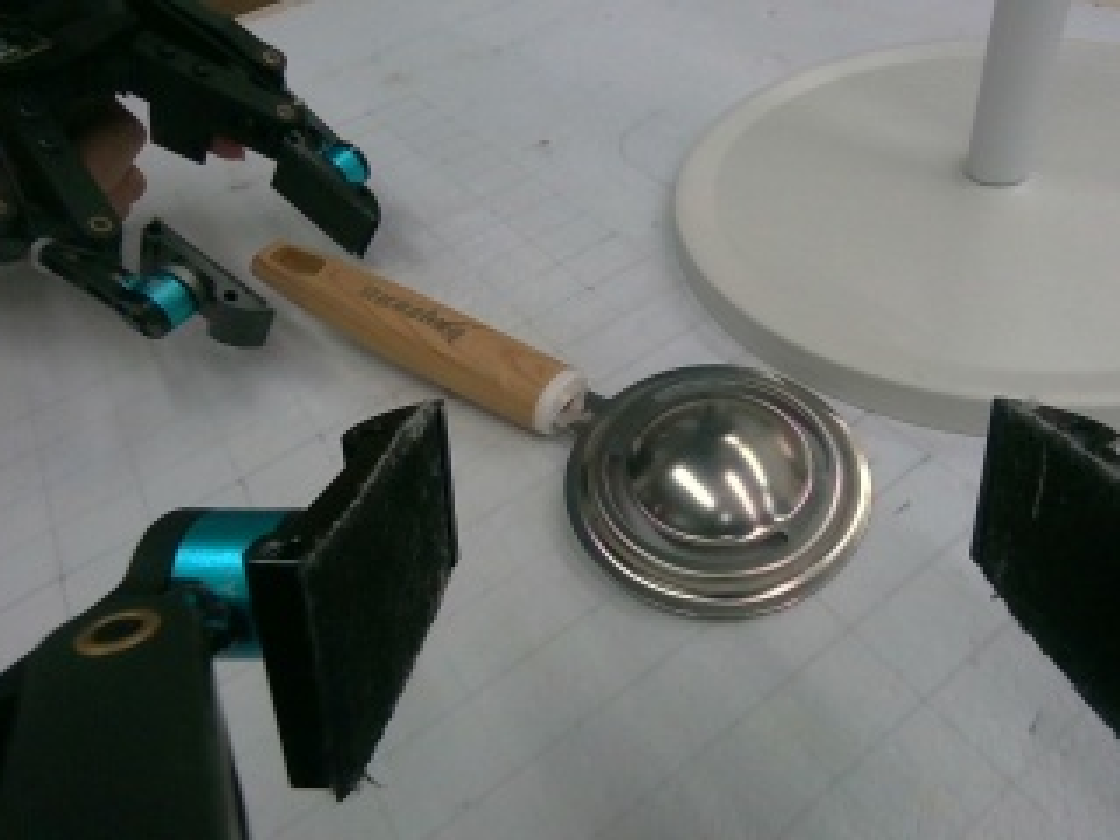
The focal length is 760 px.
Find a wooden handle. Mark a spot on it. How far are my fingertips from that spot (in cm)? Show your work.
Where the fingertips would meet: pixel (698, 463), depth ≈ 11.2 cm
Wooden handle: pixel (432, 341), depth ≈ 21.1 cm
Ahead = object depth - fingertip depth = 21.1 - 11.2 = 9.9 cm
Right of the fingertips ≈ -6.6 cm
Down from the fingertips ≈ -2.8 cm
Straight-line distance = √(ahead² + right² + down²) = √(9.9² + (-6.6)² + (-2.8)²) = 12.2 cm
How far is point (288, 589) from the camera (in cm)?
6.4
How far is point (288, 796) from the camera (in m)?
0.15
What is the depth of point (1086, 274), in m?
0.20
